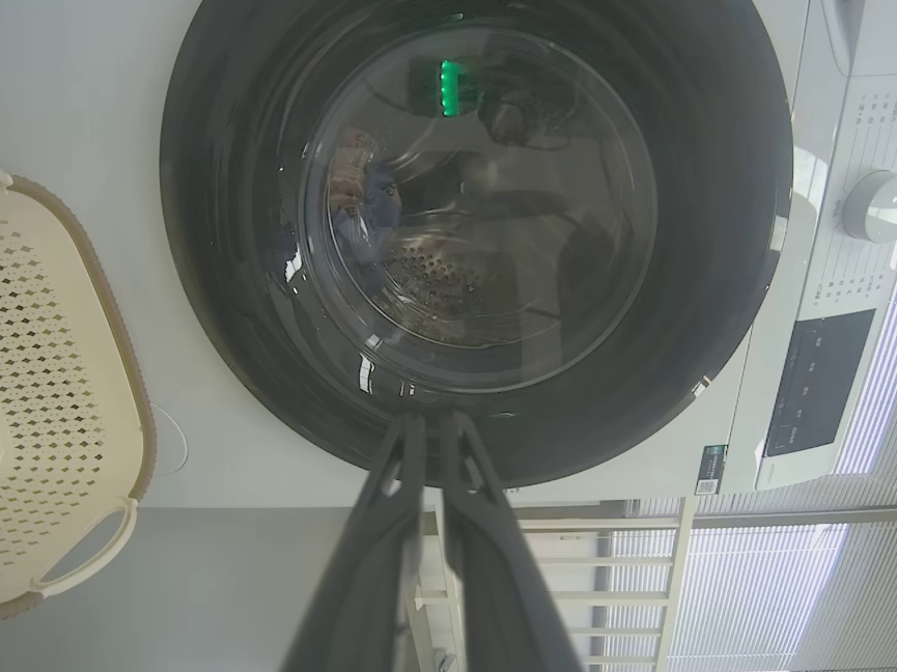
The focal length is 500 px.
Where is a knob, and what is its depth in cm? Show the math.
Location: (881, 207)
Edges: (872, 242), (890, 172)
Span in the image = √((890 - 872)² + (242 - 172)²) = 72 px
Real span ≈ 5.5 cm
Depth = focal length × real span / span in the image = 500 × 5.5 / 72 = 38.2 cm
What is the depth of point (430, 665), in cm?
201.2
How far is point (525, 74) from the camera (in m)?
0.378
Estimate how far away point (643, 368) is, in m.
0.439
